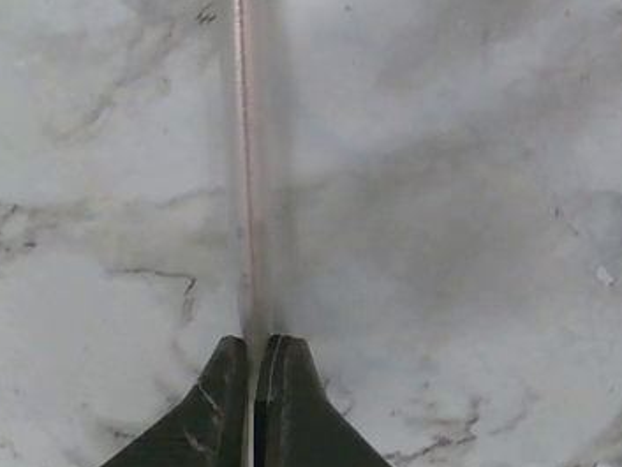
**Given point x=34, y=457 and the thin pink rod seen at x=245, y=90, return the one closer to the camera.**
the thin pink rod seen at x=245, y=90

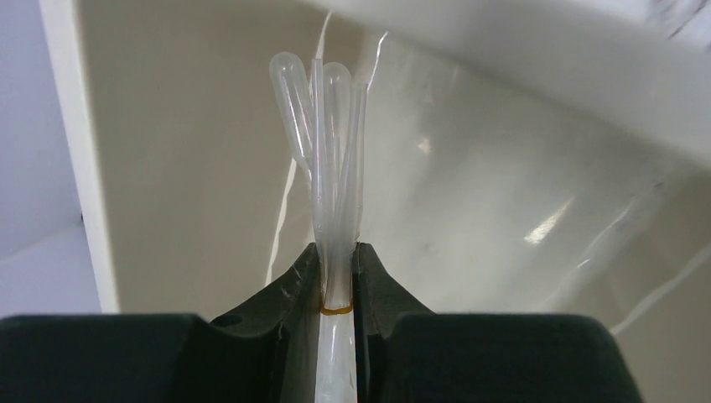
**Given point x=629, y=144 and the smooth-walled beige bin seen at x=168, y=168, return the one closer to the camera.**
the smooth-walled beige bin seen at x=168, y=168

